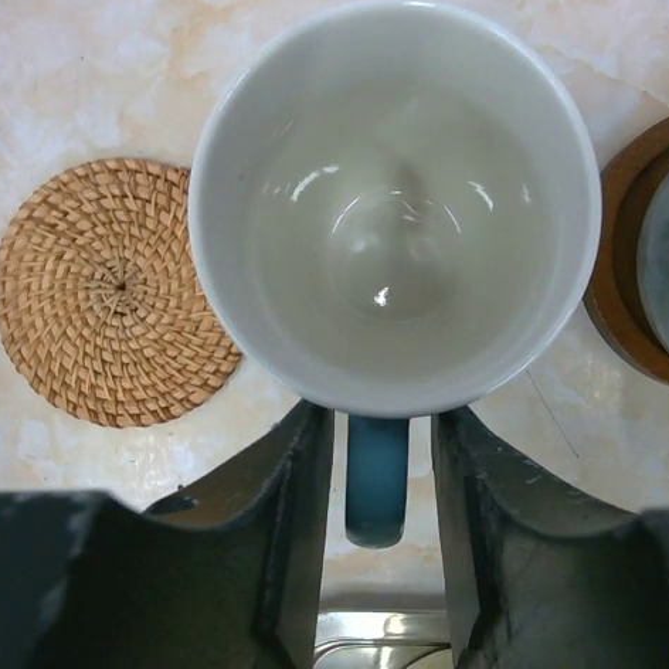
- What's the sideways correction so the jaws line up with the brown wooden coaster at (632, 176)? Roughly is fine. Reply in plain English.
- That's 9cm right.
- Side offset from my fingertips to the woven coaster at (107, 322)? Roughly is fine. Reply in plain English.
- Should be 11cm left.
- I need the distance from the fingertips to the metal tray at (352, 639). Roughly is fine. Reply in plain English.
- 12cm, roughly.
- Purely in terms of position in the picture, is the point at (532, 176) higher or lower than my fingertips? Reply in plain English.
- The point at (532, 176) is higher in the picture.
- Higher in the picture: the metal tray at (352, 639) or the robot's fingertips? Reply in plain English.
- The robot's fingertips are higher in the picture.
